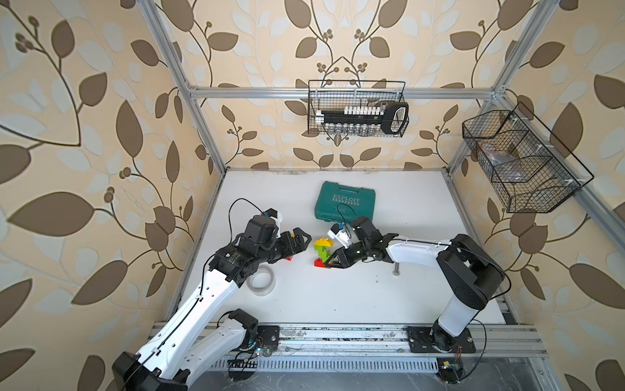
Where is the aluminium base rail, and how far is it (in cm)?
(298, 340), 76.6 cm
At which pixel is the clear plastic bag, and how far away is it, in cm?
(507, 166), 71.2 cm
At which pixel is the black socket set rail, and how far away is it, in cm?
(391, 117), 84.6 cm
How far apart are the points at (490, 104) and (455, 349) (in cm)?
89.0
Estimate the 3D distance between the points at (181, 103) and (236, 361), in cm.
93.1
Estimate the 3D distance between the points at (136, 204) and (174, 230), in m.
0.211
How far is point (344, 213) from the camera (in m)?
1.000
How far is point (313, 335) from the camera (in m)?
0.770
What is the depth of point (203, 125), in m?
1.042
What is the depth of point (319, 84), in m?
0.921
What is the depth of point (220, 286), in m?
0.471
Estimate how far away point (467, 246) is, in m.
0.505
